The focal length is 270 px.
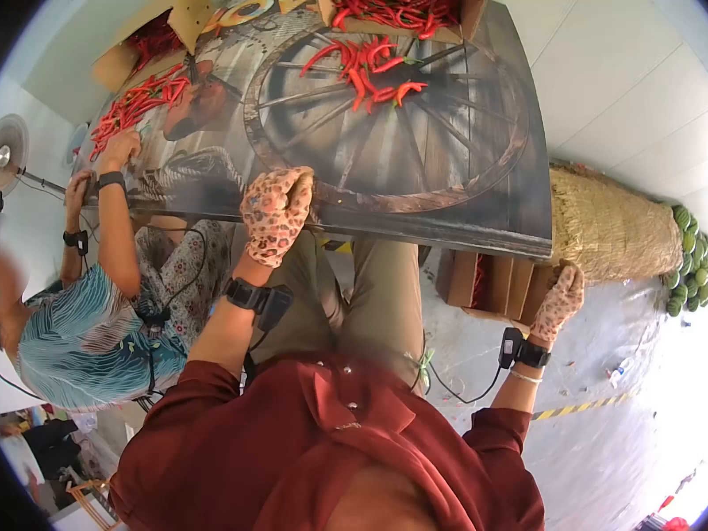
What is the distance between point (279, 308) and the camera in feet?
1.214

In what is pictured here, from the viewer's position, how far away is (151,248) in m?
0.682

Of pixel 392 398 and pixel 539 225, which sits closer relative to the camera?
pixel 392 398

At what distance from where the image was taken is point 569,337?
3.165ft

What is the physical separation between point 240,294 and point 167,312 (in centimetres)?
34.1

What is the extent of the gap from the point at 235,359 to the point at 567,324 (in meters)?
1.331

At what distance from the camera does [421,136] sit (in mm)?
356

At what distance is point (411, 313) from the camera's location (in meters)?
0.493

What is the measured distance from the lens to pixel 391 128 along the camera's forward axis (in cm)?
35.9

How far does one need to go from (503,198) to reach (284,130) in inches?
13.48

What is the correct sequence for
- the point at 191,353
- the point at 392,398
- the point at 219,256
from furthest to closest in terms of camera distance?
the point at 219,256 > the point at 191,353 > the point at 392,398

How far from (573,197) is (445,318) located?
775 mm

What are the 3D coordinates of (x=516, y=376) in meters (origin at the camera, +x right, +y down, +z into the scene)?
(0.262, 0.184, 0.361)

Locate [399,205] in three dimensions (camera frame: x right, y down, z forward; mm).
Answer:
(60, -79, 351)

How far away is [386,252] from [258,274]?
23.9cm

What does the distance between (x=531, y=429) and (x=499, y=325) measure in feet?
2.082

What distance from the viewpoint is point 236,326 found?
1.151ft

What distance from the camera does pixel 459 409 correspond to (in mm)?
991

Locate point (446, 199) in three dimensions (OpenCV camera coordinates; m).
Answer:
(0.125, -0.090, 0.346)

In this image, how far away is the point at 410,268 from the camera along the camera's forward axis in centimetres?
49.7

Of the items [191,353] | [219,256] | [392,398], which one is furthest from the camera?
[219,256]

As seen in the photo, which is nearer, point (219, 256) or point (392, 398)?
point (392, 398)

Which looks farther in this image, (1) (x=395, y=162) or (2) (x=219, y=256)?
(2) (x=219, y=256)
